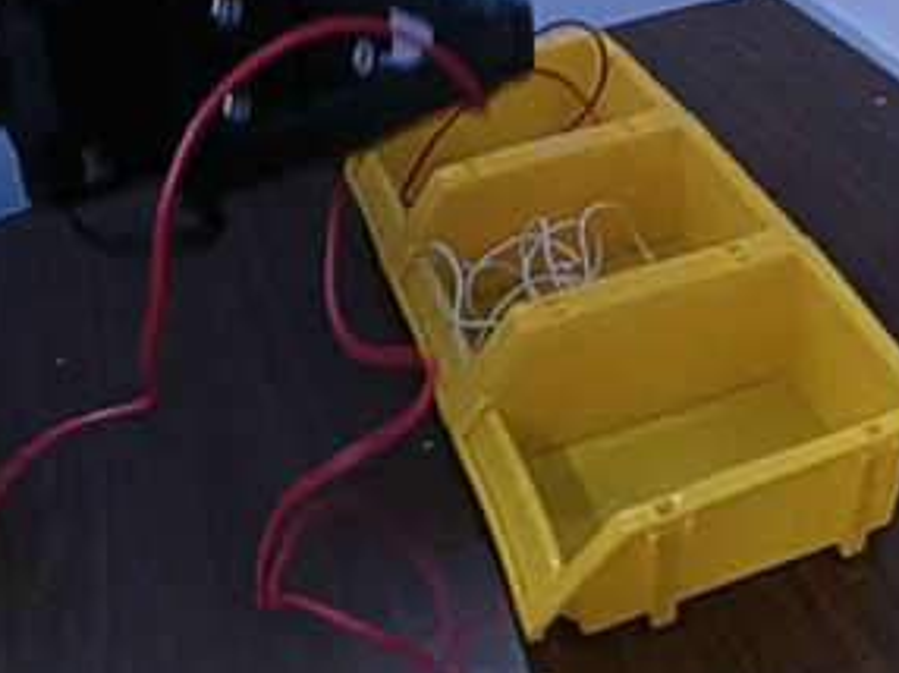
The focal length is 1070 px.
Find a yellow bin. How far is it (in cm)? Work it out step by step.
Location: (686, 422)
Endpoints: (440, 413), (823, 263)
Span in pixels = √((823 - 440)² + (413 - 263)²) = 411 px
Physical span ≈ 18.5 cm
Depth = focal length × physical span / span in pixels = 1070 × 18.5 / 411 = 48.2 cm
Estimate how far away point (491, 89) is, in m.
0.189
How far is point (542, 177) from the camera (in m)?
0.534
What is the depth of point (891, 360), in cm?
38.5
